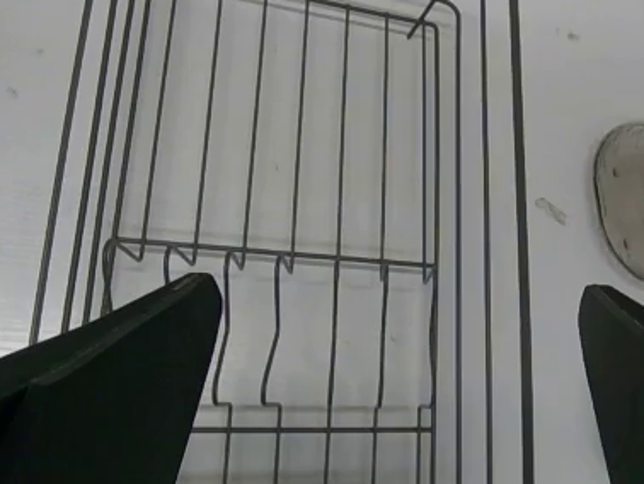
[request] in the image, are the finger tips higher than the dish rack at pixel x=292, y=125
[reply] No.
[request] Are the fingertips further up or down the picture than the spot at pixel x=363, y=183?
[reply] Down.
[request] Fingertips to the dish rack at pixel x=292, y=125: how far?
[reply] 35.1 centimeters.
